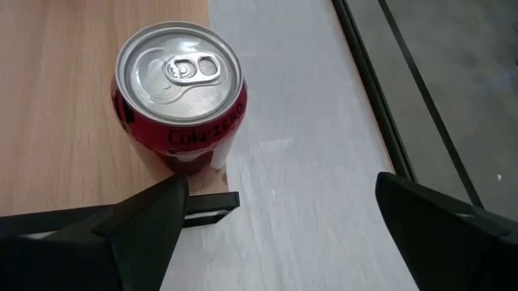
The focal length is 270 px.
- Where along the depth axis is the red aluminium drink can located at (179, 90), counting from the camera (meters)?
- That's 0.114 m.
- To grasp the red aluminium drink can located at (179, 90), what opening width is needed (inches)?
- roughly 2.2 in
